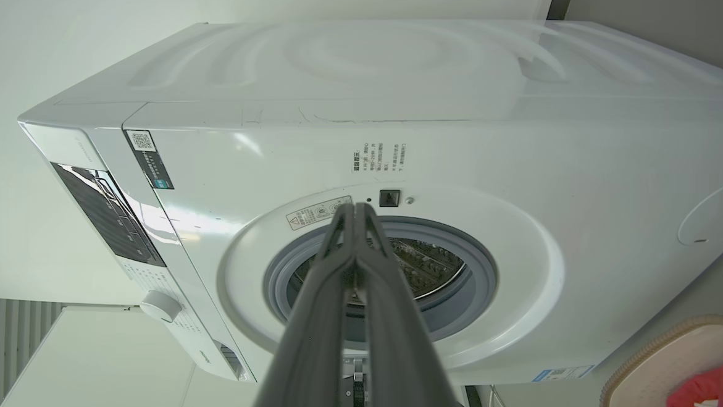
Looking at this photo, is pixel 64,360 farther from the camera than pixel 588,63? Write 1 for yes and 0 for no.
1
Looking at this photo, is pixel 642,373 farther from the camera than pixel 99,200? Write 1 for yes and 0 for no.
1
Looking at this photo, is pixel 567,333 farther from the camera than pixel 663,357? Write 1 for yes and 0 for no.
1
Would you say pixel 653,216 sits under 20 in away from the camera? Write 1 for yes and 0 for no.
1
